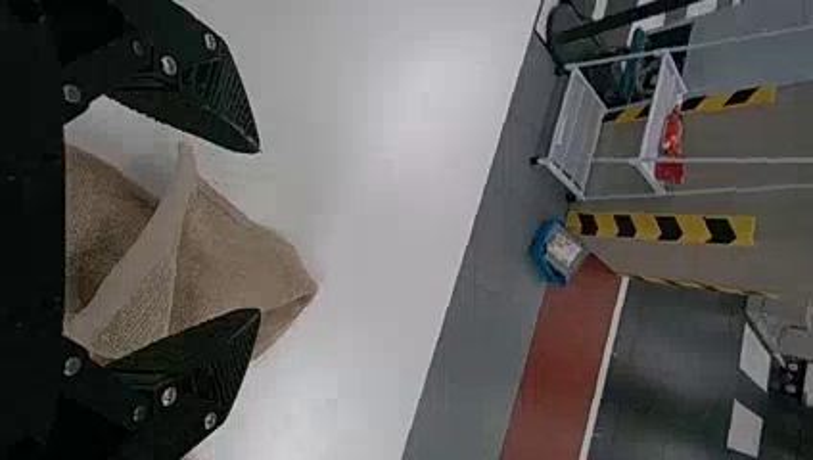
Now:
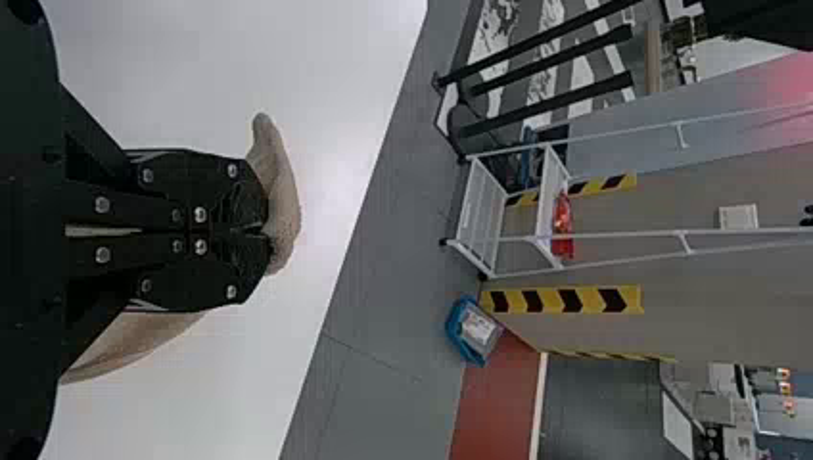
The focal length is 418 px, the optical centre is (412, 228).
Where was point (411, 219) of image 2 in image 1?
[502, 136]
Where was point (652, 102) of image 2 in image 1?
out of view
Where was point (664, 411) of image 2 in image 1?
[743, 342]
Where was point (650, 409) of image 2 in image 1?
[730, 340]
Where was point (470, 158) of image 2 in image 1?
[570, 67]
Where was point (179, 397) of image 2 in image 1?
[350, 319]
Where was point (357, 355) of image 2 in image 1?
hidden
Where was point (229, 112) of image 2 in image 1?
[383, 36]
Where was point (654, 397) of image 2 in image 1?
[736, 328]
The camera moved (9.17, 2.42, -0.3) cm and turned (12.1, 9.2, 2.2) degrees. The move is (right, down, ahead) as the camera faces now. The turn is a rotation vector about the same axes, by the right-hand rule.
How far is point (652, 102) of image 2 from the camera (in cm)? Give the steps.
In image 1: out of view, so can't triangulate
Depth by eye: about 228.0 cm
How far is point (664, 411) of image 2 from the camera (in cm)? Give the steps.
In image 1: (743, 342)
Lens distortion: small
With the camera's turn undone = (743, 342) rotated by (-12.1, -9.2, -2.2) degrees = (670, 414)
Parallax in x = 670 - 664 = 6 px, too small to triangulate
Depth by eye: about 528.2 cm
